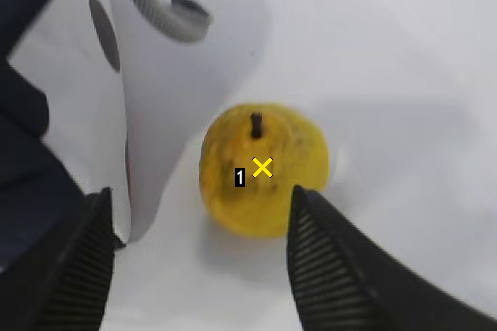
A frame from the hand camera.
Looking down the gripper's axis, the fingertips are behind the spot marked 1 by 8.4 cm.
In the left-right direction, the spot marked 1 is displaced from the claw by 2.9 cm right.
